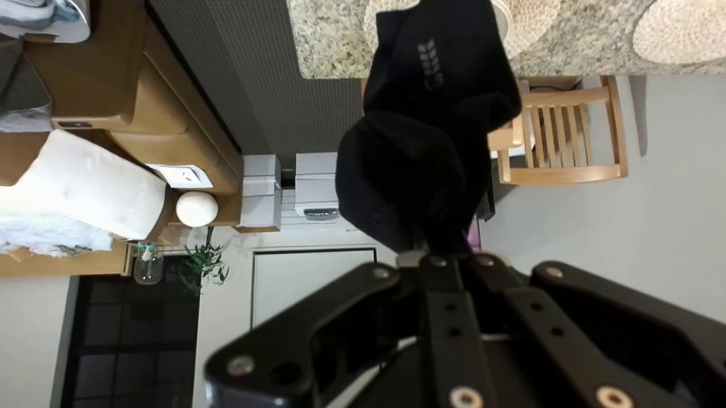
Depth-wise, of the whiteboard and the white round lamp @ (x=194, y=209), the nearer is the white round lamp.
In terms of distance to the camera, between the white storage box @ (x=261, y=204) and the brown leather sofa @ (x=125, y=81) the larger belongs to the white storage box.
